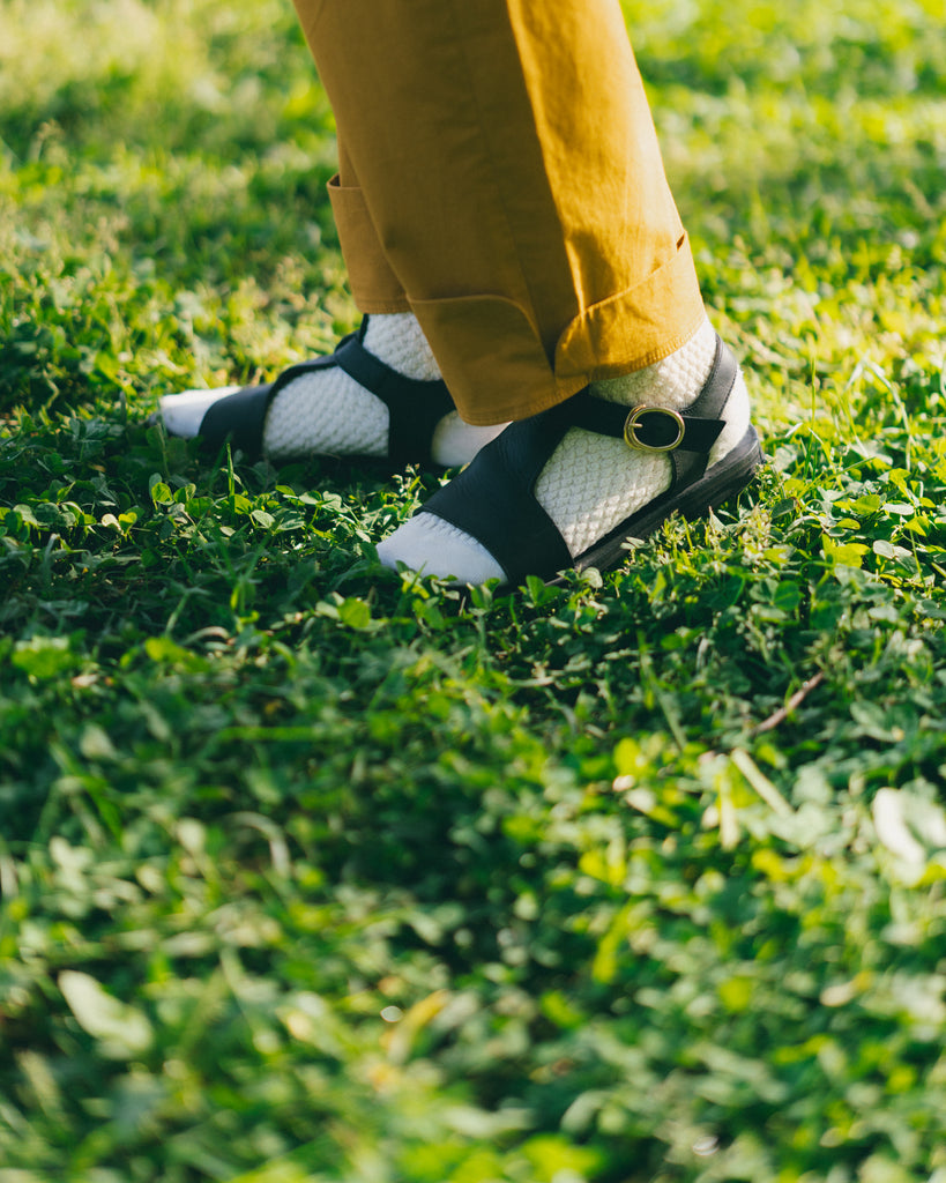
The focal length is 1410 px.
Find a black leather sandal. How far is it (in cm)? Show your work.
Location: (640, 429)
Endpoints: (419, 511), (753, 429)
Span in the image = √((753 - 419)² + (511 - 429)²) = 344 px
Actual span ≈ 19.9 cm
Distance from the camera = focal length · actual span / span in the image = 1410 · 19.9 / 344 = 81.6 cm
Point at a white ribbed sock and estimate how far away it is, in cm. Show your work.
Location: (585, 474)
Endpoints: (389, 565), (740, 374)
Span in the image = √((740 - 389)² + (565 - 374)²) = 400 px
Actual span ≈ 23.1 cm
Distance from the camera = focal length · actual span / span in the image = 1410 · 23.1 / 400 = 81.4 cm
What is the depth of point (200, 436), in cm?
94.1
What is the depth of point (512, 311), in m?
0.727
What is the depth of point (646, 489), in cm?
83.0
